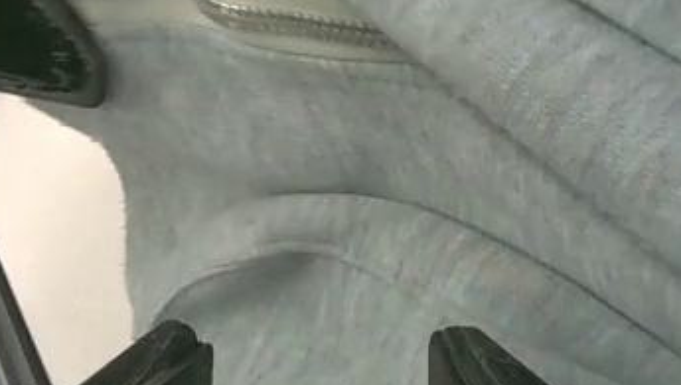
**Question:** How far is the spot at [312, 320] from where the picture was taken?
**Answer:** I'd say 230 mm.

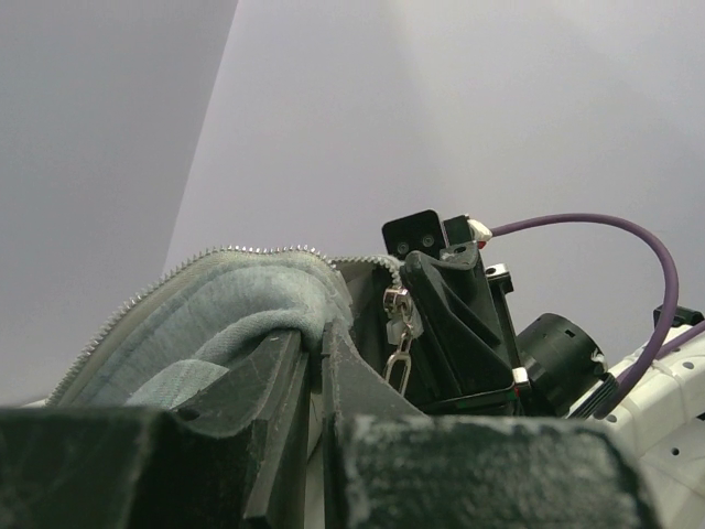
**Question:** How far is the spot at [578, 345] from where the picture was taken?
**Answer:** I'd say 318 mm.

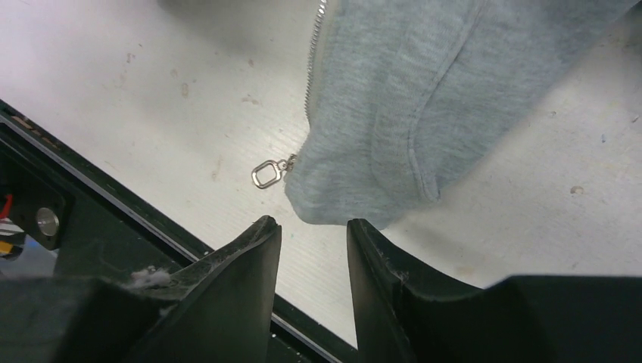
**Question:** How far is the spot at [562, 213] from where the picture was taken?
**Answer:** I'd say 191 mm.

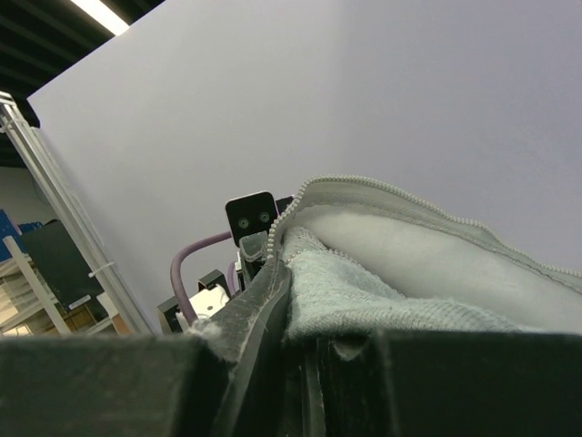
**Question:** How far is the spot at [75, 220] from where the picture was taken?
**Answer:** I'd say 783 mm.

